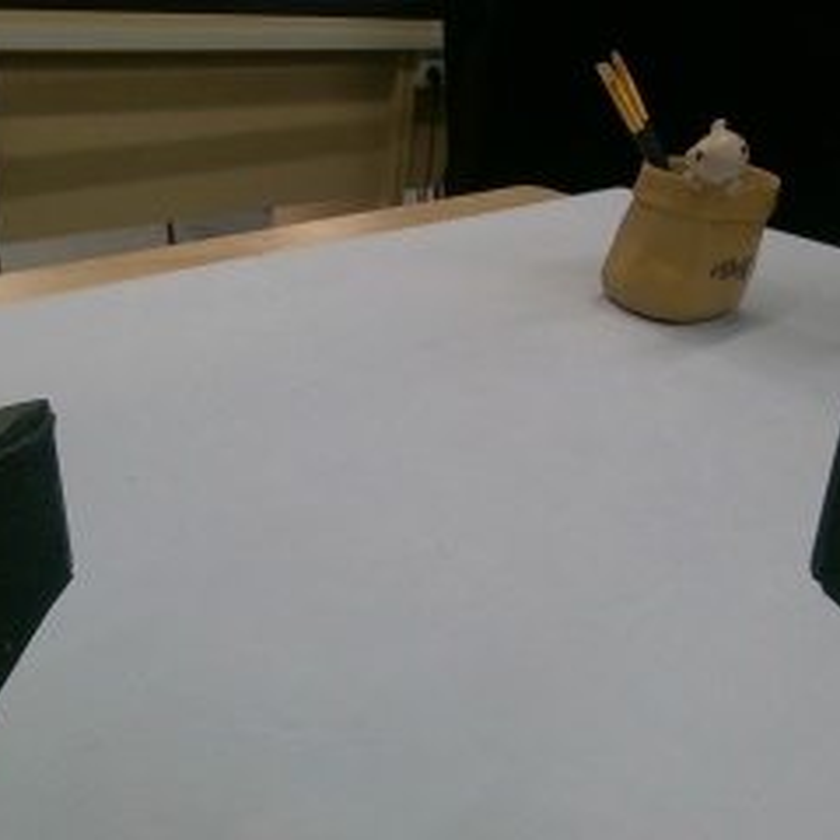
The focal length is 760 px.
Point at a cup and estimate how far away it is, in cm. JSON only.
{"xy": [687, 239], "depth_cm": 40.3}
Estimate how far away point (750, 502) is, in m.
0.285
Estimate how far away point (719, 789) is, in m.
0.181
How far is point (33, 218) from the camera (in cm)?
151.6
